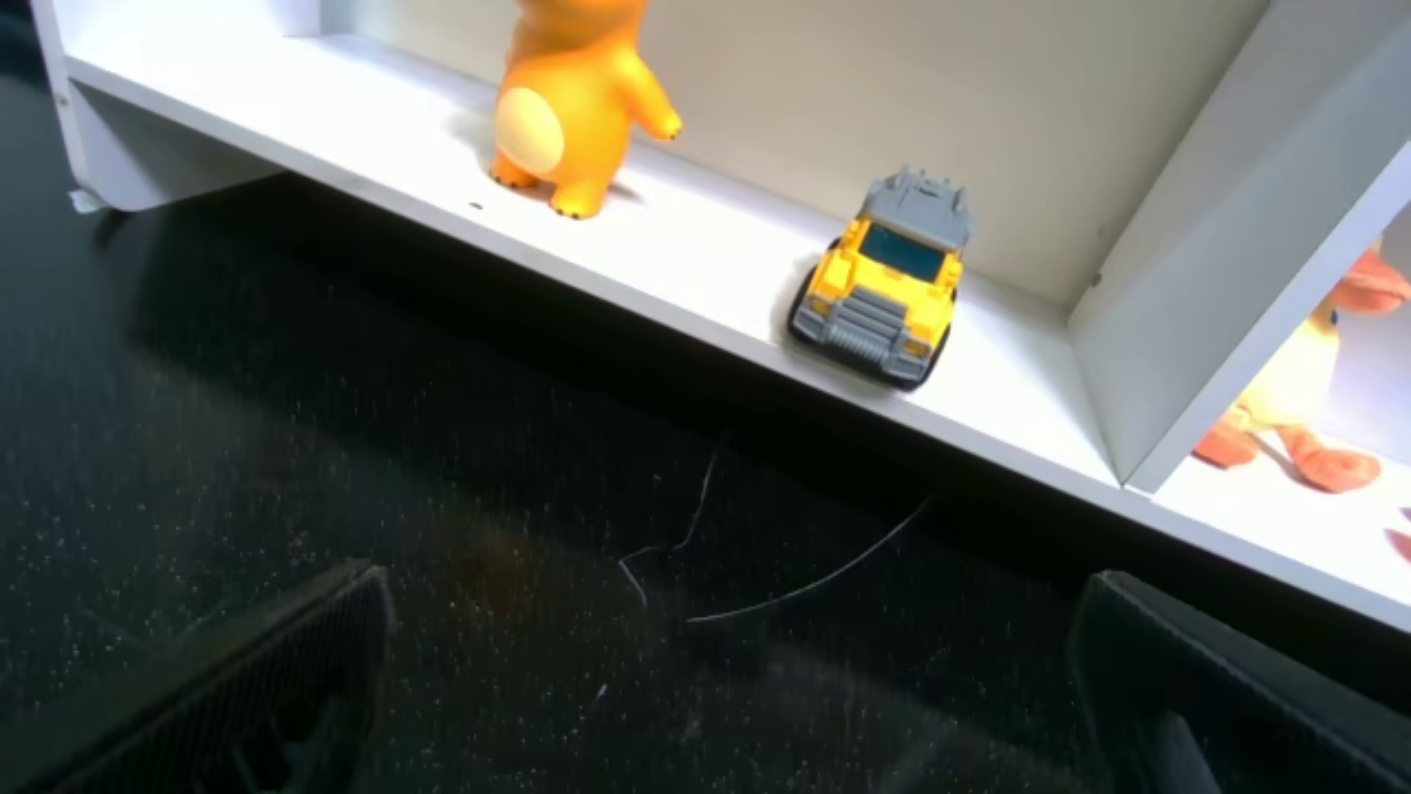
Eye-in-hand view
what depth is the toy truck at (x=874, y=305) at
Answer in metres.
0.276 m.
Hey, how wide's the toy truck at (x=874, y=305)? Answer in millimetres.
54 mm.
